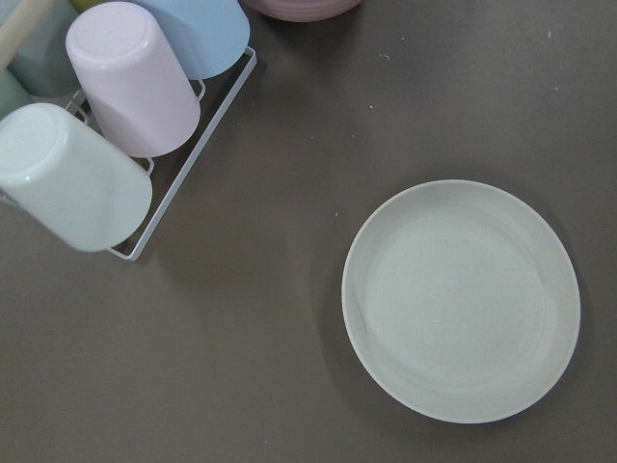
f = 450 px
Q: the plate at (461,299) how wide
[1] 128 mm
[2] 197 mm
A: 2
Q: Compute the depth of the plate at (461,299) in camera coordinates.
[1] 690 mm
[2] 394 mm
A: 2
